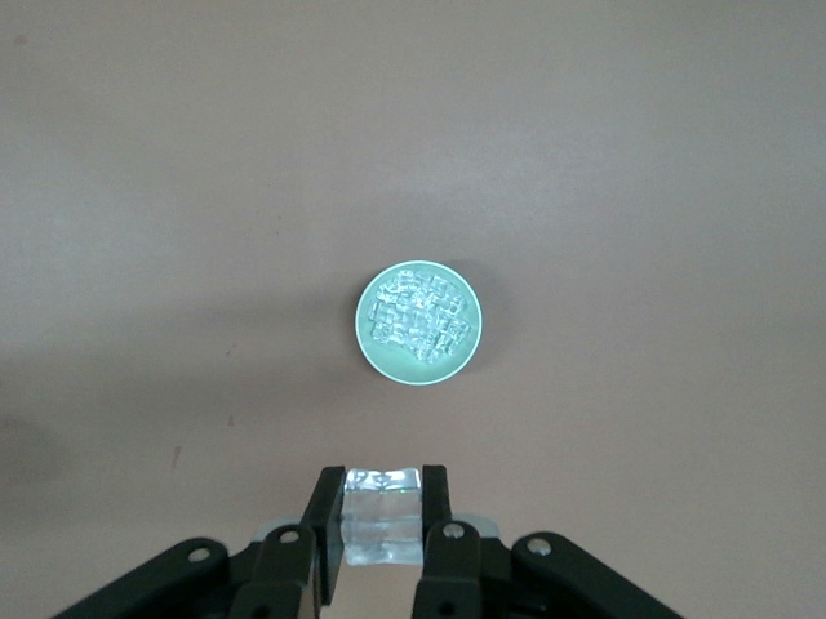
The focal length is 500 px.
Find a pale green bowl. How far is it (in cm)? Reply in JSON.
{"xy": [391, 360], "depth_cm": 56.1}
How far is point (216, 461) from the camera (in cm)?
61.3
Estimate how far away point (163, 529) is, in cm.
62.7
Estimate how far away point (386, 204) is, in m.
0.566
